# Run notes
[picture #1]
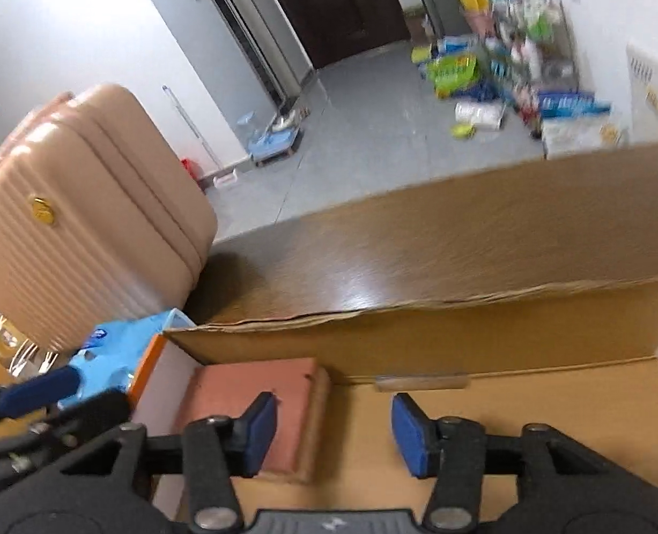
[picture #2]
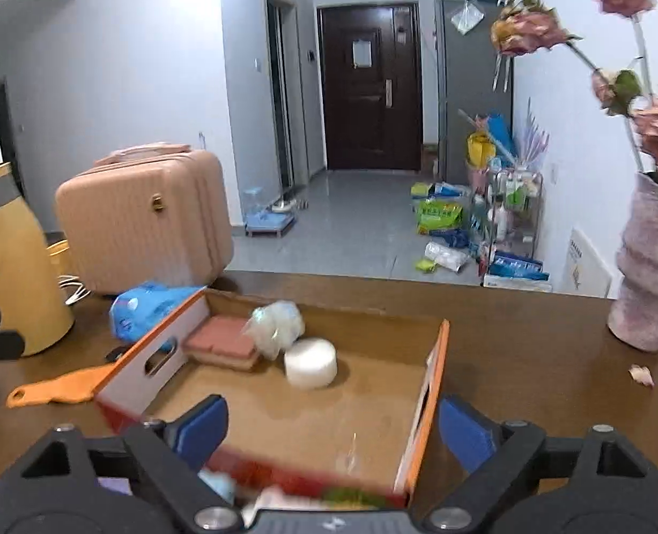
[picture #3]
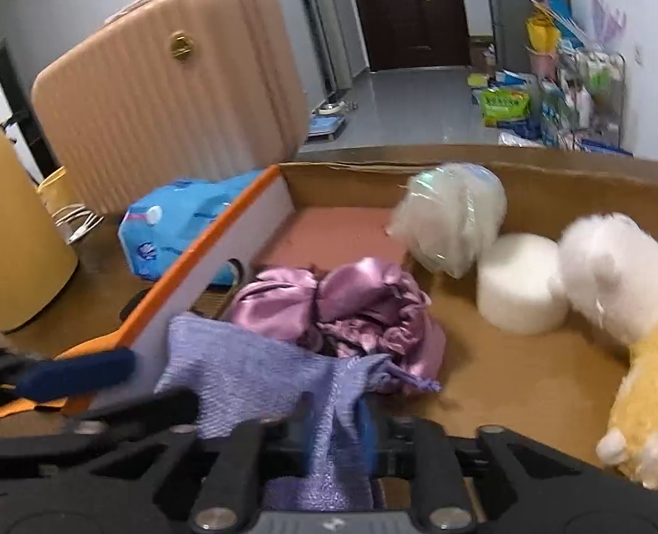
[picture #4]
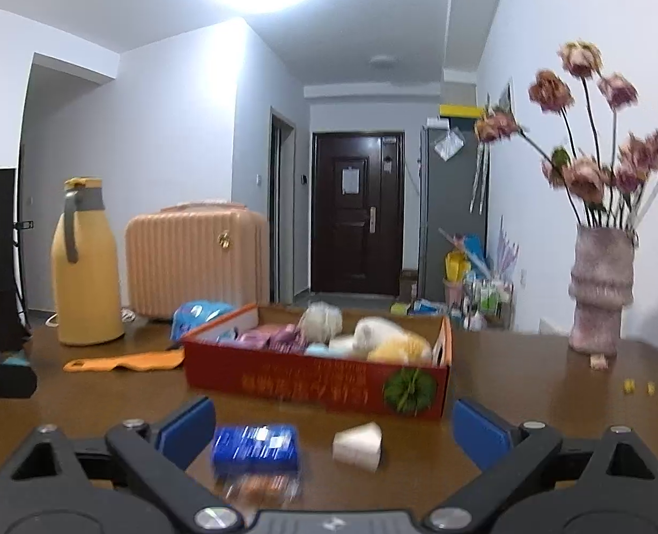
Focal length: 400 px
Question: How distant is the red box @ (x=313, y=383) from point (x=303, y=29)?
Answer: 358.3 cm

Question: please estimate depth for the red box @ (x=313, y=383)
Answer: 43.2 cm

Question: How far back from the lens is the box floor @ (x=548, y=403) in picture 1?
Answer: 18.0 cm

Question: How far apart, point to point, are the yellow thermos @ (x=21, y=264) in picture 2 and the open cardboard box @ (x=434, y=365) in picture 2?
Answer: 60.3 cm

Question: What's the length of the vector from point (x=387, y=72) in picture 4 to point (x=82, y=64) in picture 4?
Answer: 321.1 cm

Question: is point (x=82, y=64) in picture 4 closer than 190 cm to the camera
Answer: no

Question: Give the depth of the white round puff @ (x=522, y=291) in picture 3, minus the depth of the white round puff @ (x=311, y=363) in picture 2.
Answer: -24.0 cm

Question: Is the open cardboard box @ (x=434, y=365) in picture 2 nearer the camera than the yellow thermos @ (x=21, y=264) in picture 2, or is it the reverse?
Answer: the open cardboard box

